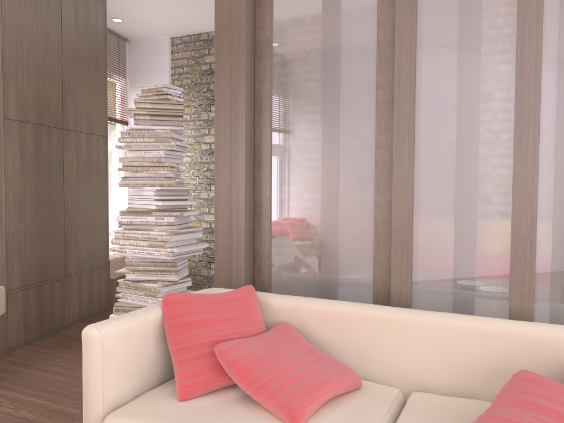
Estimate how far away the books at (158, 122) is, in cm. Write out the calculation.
Opposite edges: (133, 122), (183, 123)
Real span ≈ 39.1 cm
Apparent span = sqrt((183 - 133)^2 + (123 - 122)^2) = 50 px
Focal length ≈ 490 px
Depth = focal length * real span / apparent span = 490 * 39.1 / 50 = 383.2 cm
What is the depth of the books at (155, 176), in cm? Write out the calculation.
Opposite edges: (123, 175), (181, 176)
Real span ≈ 46.0 cm
Apparent span = sqrt((181 - 123)^2 + (176 - 175)^2) = 58 px
Depth = focal length * real span / apparent span = 490 * 46.0 / 58 = 388.6 cm
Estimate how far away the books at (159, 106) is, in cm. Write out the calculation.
Opposite edges: (135, 105), (183, 107)
Real span ≈ 38.0 cm
Apparent span = sqrt((183 - 135)^2 + (107 - 105)^2) = 48 px
Depth = focal length * real span / apparent span = 490 * 38.0 / 48 = 387.9 cm
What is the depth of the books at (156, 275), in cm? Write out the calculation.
Opposite edges: (125, 278), (188, 274)
Real span ≈ 49.1 cm
Apparent span = sqrt((188 - 125)^2 + (278 - 274)^2) = 63 px
Depth = focal length * real span / apparent span = 490 * 49.1 / 63 = 381.9 cm
